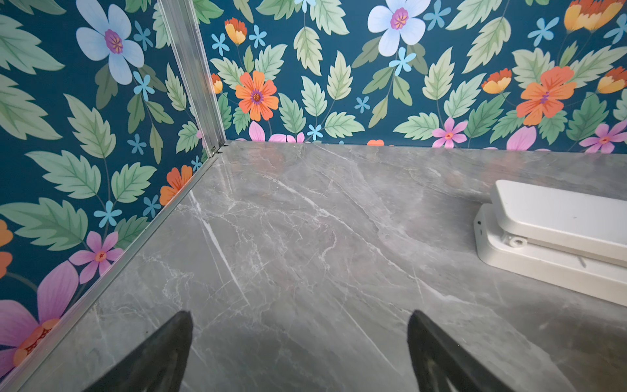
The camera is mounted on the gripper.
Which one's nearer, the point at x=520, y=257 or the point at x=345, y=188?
the point at x=520, y=257
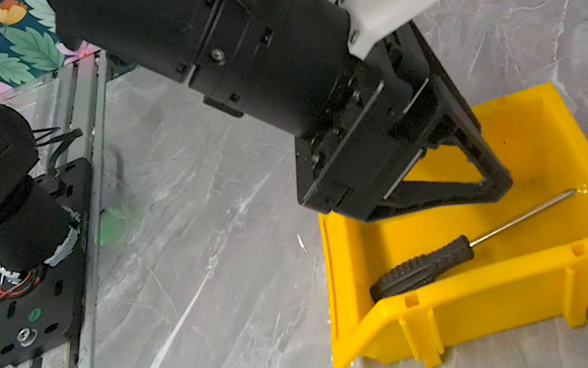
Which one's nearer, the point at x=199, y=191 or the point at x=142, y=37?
the point at x=142, y=37
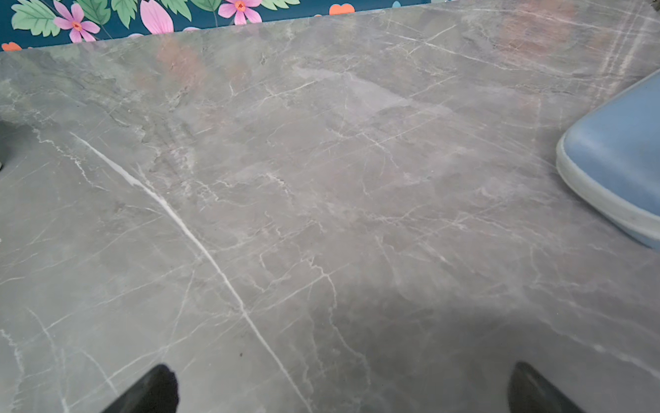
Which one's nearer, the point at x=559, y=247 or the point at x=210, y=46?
the point at x=559, y=247
